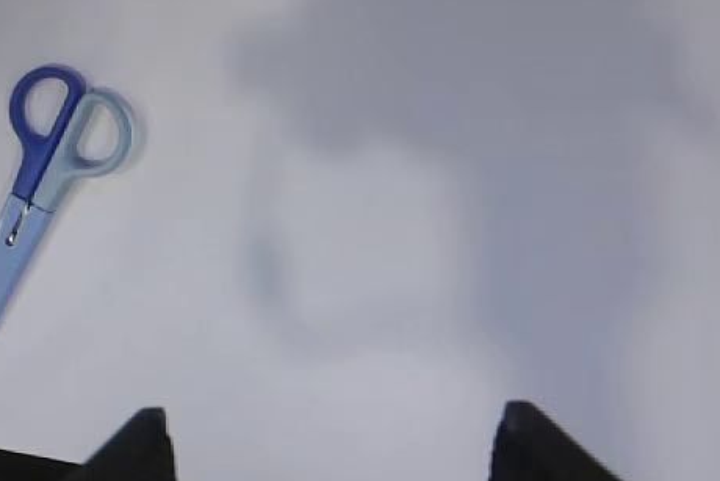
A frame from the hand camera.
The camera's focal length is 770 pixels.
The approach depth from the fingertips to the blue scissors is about 20.5 centimetres.
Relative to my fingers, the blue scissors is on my left.
